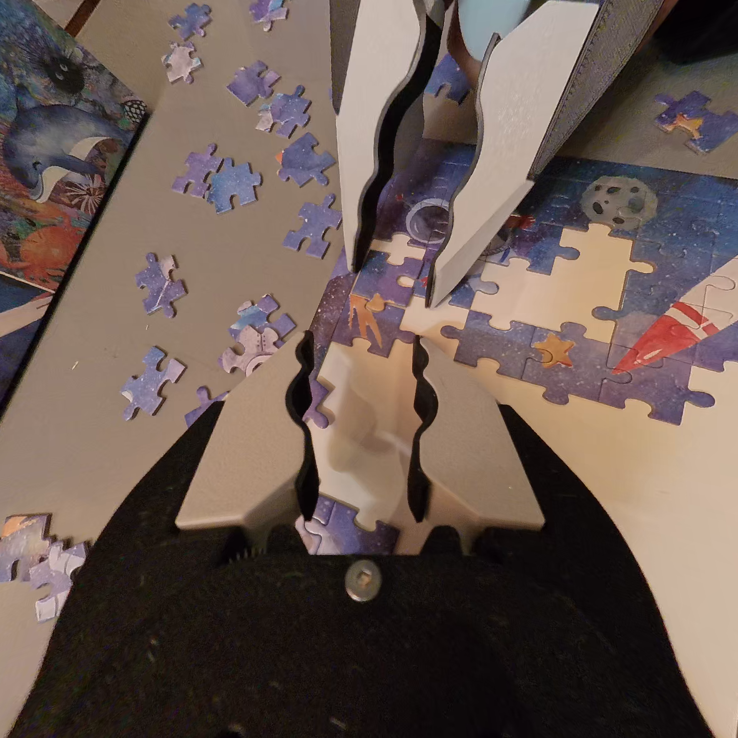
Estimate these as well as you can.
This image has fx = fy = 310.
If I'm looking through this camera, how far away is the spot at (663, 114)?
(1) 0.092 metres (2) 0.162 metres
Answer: (2) 0.162 metres
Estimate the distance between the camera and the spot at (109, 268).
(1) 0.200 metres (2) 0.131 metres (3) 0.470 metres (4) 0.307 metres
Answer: (1) 0.200 metres
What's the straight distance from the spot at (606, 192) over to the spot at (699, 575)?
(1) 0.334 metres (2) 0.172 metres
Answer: (2) 0.172 metres
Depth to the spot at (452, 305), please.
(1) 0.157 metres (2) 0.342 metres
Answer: (1) 0.157 metres
